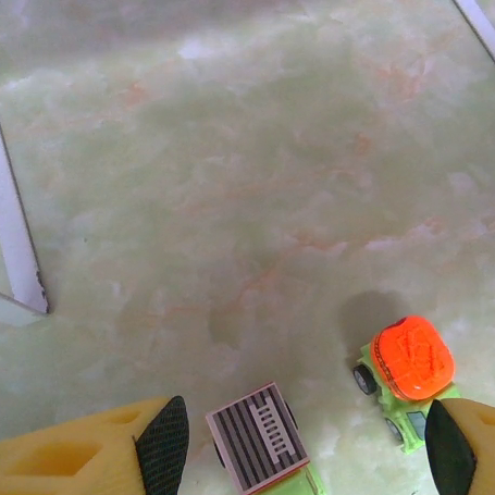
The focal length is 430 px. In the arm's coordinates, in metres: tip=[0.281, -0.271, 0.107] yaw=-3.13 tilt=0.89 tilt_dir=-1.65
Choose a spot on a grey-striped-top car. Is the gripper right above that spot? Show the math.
Grey-striped-top car: pixel (263, 438)
Going straight down, the gripper lands at: (289, 404)
Offset right in the picture ~ -0.009 m
Offset up in the picture ~ -0.011 m
Picture right, in the arm's axes = (cos(yaw), sin(yaw)) = (cos(-3.13), sin(-3.13)) = (-1.000, -0.012)
Picture up, in the arm's axes = (-sin(yaw), cos(yaw)) = (0.012, -1.000)
Move = offset right * picture right + offset up * picture up = -0.009 * (-1.000, -0.012) + (-0.011) * (0.012, -1.000) = (0.009, 0.011) m
Target = tip + move = (0.281, -0.271) + (0.009, 0.011) = (0.290, -0.260) m
Length of the move = sqrt(0.009**2 + 0.011**2) = 0.014 m
Lined up (within 0.02 m)? 0.014 < 0.02, so yes
